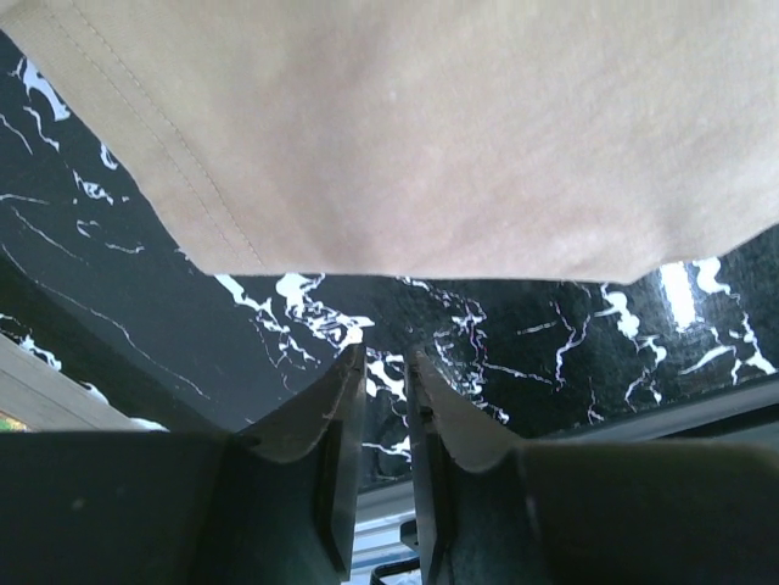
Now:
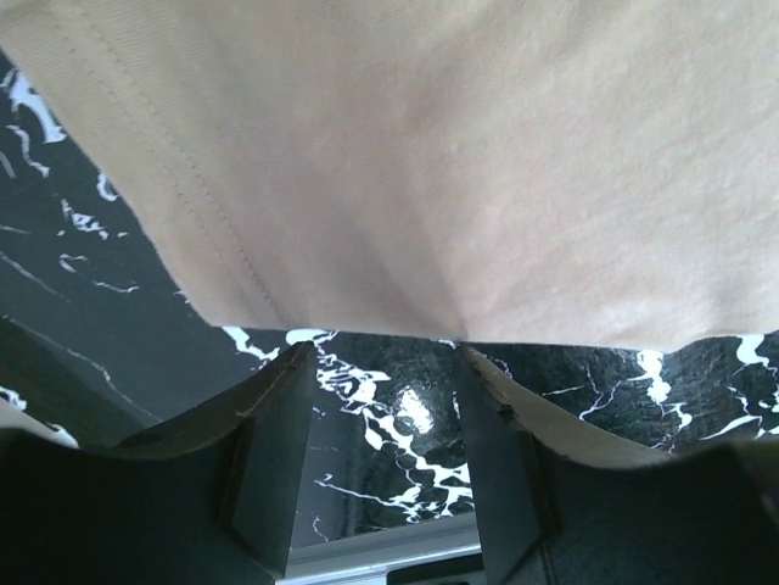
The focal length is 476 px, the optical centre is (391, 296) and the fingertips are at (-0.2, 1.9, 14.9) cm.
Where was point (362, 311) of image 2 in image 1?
[333, 253]
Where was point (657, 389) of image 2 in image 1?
[627, 323]
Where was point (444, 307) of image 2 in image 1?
[404, 246]
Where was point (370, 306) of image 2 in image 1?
[339, 248]
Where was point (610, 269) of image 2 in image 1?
[556, 202]
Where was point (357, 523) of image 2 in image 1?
[367, 472]
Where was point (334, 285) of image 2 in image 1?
[305, 230]
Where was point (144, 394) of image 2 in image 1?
[159, 349]
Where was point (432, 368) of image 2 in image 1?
[411, 311]
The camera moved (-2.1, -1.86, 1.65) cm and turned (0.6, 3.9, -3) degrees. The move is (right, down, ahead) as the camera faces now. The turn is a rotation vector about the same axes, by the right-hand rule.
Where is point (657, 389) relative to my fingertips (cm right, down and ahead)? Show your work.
In image 1: (627, 323)
Lens distortion: small
With the camera's turn undone = (627, 323) rotated by (-0.6, -3.9, 3) degrees = (586, 338)
Disparity in x = 586 − 657 = -71 px
Pixels from centre = 586 − 391 = 195 px
Depth = (focal length × move right − pixels from centre × move ahead) / disparity = (476 × (-2.1) − 195 × 1.65) / (-71) = (-999.6 − 321.75) / (-71) = -1321.35 / (-71) = 18.6 cm
Right of the camera = (x − centre x) × depth / focal length = (657 − 391) × 18.6 / 476 = 10.4 cm
Down from the camera = (y − centre y) × depth / focal length = (389 − 296) × 18.6 / 476 = 3.6 cm
Offset = (right, down, depth) − fingertips = (10.4, 3.6, 18.6) − (-0.2, 1.9, 14.9) = (10.6, 1.7, 3.7) cm
Between the fingers? no
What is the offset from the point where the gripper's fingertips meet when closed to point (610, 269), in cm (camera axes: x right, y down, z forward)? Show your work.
In image 1: (556, 202)
Lens distortion: small
With the camera's turn undone = (556, 202) rotated by (-0.6, -3.9, 3) degrees = (525, 217)
Disparity in x = 525 − 610 = -85 px
Pixels from centre = 525 − 391 = 134 px
Depth = (focal length × move right − pixels from centre × move ahead) / disparity = (476 × (-2.1) − 134 × 1.65) / (-85) = (-999.6 − 221.1) / (-85) = -1220.7 / (-85) = 14.4 cm
Right of the camera = (x − centre x) × depth / focal length = (610 − 391) × 14.4 / 476 = 6.6 cm
Down from the camera = (y − centre y) × depth / focal length = (269 − 296) × 14.4 / 476 = -0.8 cm
Offset = (right, down, depth) − fingertips = (6.6, -0.8, 14.4) − (-0.2, 1.9, 14.9) = (6.8, -2.7, -0.5) cm
Between the fingers? no
